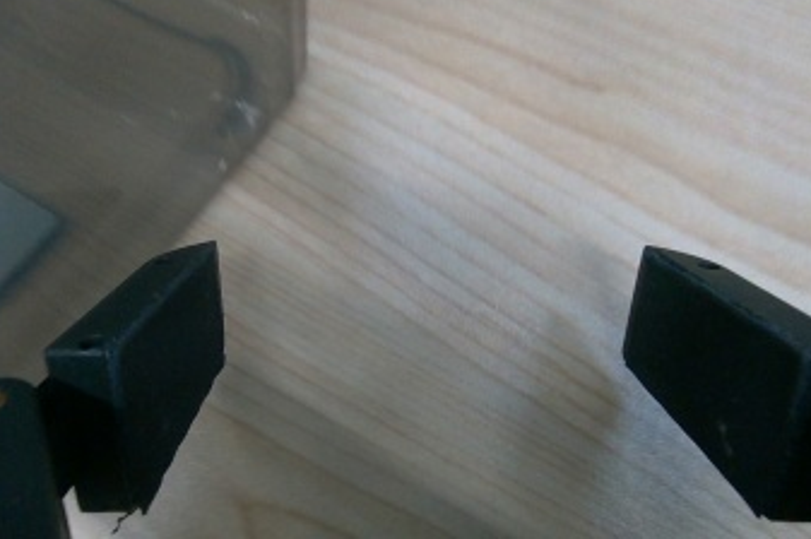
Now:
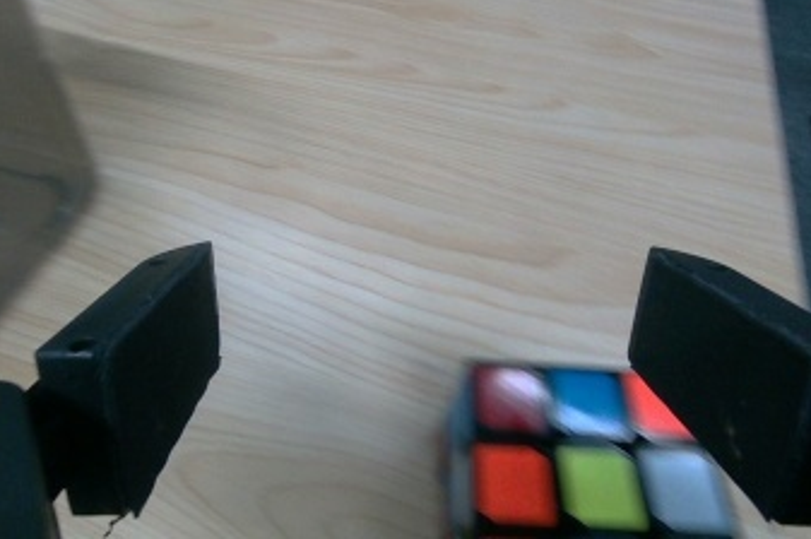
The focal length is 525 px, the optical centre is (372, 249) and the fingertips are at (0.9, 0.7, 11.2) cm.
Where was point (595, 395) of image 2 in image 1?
out of view
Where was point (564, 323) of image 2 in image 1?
out of view
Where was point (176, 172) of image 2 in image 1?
[427, 67]
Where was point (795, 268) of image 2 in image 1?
out of view
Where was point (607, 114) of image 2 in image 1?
out of view
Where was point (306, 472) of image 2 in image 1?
out of view
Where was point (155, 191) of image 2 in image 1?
[389, 94]
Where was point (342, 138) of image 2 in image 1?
[707, 52]
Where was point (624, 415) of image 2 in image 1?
out of view
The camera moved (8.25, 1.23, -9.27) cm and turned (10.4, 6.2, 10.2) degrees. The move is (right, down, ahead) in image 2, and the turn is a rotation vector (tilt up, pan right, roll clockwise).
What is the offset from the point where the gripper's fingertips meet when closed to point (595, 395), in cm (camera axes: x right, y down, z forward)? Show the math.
Same point in image 1: out of view, so can't triangulate
Depth by eye ≈ 12.4 cm
Right of the camera = (x - centre x) × depth / focal length = (595 - 372) × 12.4 / 525 = 5.3 cm
Down from the camera = (y - centre y) × depth / focal length = (395 - 249) × 12.4 / 525 = 3.4 cm
From the fingertips = (right, down, depth) - fingertips = (5.3, 3.4, 12.4) - (0.9, 0.7, 11.2) = (4.4, 2.7, 1.2) cm
Would the fingertips close on that exact spot? no
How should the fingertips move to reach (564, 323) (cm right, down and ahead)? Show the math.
Same point in image 1: out of view, so can't triangulate
Depth by eye ≈ 19.9 cm
Right of the camera = (x - centre x) × depth / focal length = (564 - 372) × 19.9 / 525 = 7.3 cm
Down from the camera = (y - centre y) × depth / focal length = (323 - 249) × 19.9 / 525 = 2.8 cm
From the fingertips = (right, down, depth) - fingertips = (7.3, 2.8, 19.9) - (0.9, 0.7, 11.2) = (6.4, 2.1, 8.7) cm
Would the fingertips close on that exact spot? no
